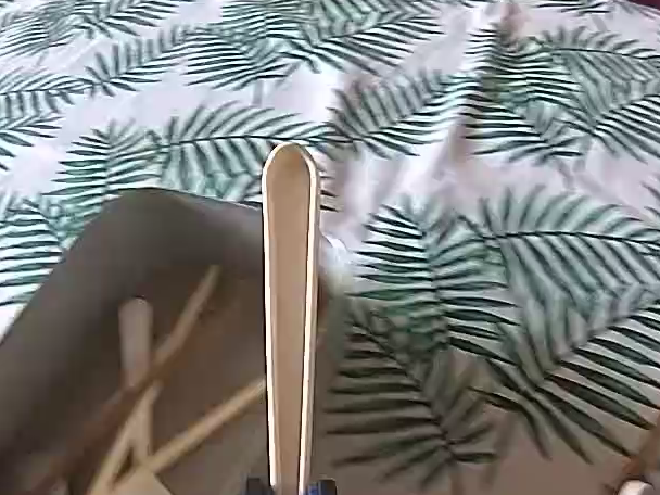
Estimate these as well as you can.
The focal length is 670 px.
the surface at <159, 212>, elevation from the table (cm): 4
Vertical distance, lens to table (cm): 25
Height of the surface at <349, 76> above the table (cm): 0
